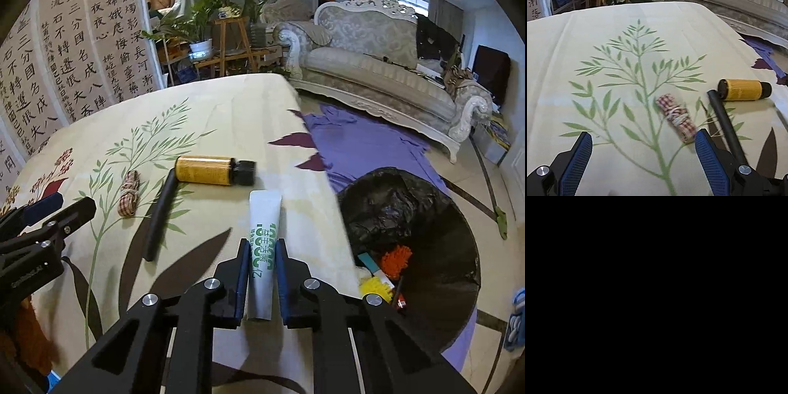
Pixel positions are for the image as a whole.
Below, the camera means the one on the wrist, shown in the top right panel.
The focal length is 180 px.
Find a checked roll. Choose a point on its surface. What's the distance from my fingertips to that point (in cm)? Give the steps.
Where the fingertips would meet: pixel (643, 135), depth ≈ 13.1 cm
Checked roll: pixel (676, 119), depth ≈ 15.8 cm
Forward = object depth - fingertip depth = 15.8 - 13.1 = 2.7 cm
Right of the fingertips ≈ 3.0 cm
Down from the fingertips ≈ -0.7 cm
Total distance = √(forward² + right² + down²) = √(2.7² + 3.0² + (-0.7)²) = 4.1 cm
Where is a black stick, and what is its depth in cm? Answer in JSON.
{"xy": [726, 123], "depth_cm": 16.0}
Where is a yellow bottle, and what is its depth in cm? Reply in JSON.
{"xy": [743, 90], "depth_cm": 17.4}
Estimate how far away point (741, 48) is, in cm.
26.4
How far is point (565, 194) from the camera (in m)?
0.062
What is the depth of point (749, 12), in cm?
129.3
